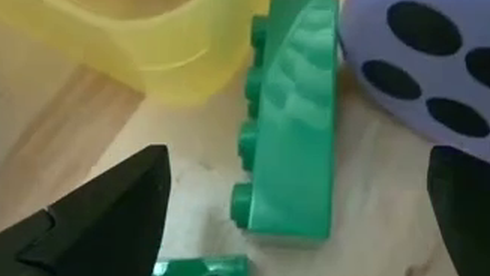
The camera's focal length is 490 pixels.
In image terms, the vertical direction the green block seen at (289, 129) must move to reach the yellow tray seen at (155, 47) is up.
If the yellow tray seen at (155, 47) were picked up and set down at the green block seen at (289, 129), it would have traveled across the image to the right.
